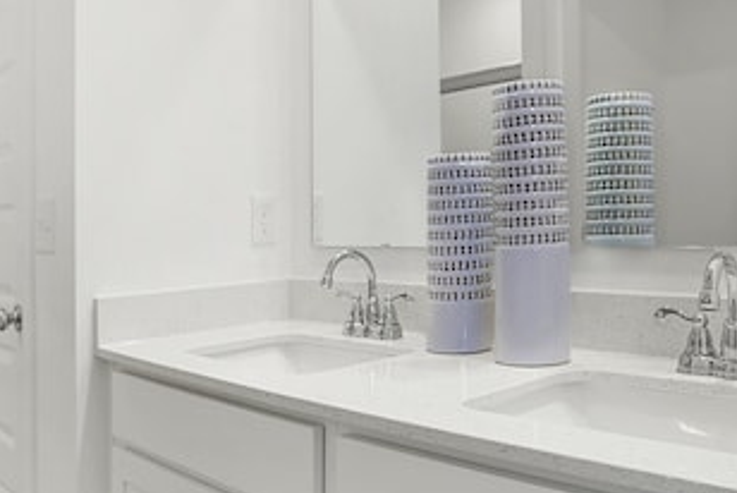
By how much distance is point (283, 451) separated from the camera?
1.27m

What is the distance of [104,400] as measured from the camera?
1731 millimetres

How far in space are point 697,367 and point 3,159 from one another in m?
1.73

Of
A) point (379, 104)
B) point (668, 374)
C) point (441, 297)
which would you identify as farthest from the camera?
point (379, 104)

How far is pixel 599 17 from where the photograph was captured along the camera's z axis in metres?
1.55

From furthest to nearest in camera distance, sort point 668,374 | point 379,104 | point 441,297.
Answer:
1. point 379,104
2. point 441,297
3. point 668,374

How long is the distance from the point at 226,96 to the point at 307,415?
974 millimetres

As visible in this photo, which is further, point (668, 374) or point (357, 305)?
point (357, 305)

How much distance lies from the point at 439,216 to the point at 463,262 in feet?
0.33

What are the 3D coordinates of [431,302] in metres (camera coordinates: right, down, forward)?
(0.12, 0.11, 1.62)

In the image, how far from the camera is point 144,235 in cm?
179

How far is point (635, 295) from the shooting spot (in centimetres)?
151

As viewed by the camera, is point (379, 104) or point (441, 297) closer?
point (441, 297)

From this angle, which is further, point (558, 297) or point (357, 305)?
point (357, 305)

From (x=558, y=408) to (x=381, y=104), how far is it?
32.9 inches

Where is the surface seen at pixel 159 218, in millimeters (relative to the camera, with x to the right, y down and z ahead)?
(-482, -63, 1816)

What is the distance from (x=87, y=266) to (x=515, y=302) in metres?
0.89

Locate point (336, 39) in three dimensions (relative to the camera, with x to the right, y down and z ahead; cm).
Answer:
(-8, -51, 197)

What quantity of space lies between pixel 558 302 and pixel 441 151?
1.55ft

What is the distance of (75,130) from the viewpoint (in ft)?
5.47

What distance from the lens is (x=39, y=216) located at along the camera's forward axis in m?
1.83

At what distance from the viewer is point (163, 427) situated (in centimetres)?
151

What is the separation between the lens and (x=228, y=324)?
193 cm
